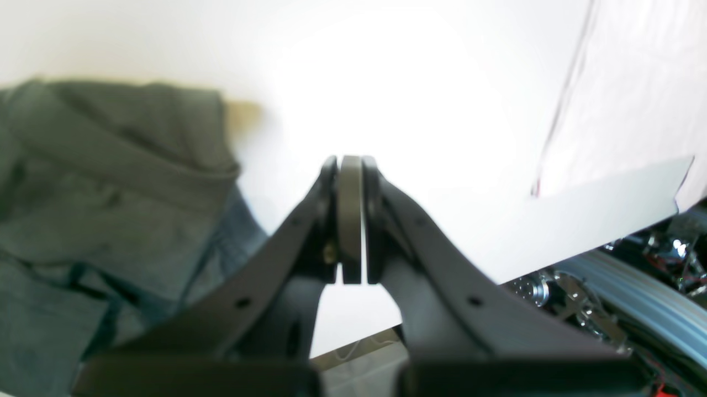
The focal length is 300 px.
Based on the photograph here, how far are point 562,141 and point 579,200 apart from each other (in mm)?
112

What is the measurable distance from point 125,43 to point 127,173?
61 millimetres

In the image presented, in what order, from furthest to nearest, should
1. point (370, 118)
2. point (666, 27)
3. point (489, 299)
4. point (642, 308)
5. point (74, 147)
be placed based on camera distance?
point (642, 308) → point (666, 27) → point (370, 118) → point (74, 147) → point (489, 299)

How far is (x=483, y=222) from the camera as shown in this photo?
0.322m

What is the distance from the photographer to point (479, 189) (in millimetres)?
298

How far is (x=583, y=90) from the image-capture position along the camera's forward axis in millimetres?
304

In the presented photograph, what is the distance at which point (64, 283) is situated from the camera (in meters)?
0.158

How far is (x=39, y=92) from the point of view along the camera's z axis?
0.410ft

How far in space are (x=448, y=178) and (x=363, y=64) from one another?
129mm

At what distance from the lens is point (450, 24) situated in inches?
8.40

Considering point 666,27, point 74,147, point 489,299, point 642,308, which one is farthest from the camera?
point 642,308

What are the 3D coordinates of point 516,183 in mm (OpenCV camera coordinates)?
(172, -16, 320)

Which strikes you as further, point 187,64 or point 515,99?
point 515,99

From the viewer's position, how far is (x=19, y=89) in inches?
4.81

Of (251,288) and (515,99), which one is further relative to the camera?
(515,99)

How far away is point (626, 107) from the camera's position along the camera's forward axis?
34.0cm

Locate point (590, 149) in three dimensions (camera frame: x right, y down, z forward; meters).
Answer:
(0.273, -0.058, 0.347)

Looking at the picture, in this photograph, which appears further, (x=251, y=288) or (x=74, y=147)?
(x=74, y=147)

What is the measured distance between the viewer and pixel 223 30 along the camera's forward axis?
5.99 inches

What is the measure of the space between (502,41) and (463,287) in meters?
0.249

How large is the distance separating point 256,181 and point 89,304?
4.45 inches

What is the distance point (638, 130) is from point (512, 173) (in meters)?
0.209

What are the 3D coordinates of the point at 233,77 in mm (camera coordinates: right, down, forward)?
(-64, -65, 161)
